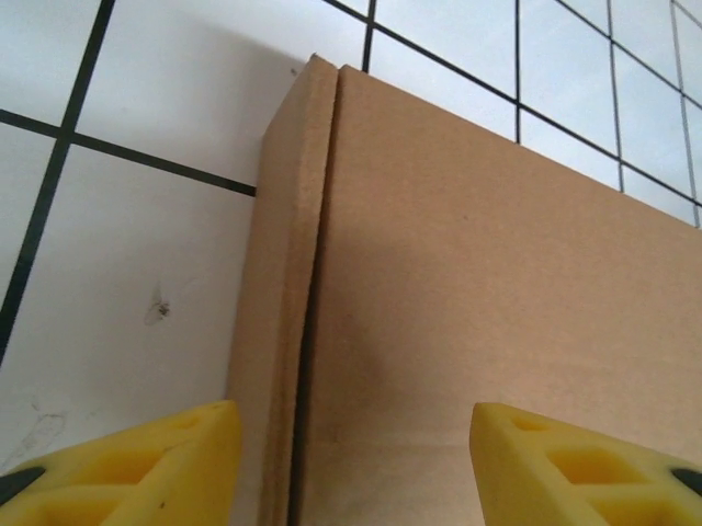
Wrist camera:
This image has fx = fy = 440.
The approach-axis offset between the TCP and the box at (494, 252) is 5cm.
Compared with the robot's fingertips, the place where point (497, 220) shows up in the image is higher.
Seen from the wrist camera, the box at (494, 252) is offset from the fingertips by 4cm right.
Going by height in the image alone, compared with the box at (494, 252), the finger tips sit lower.
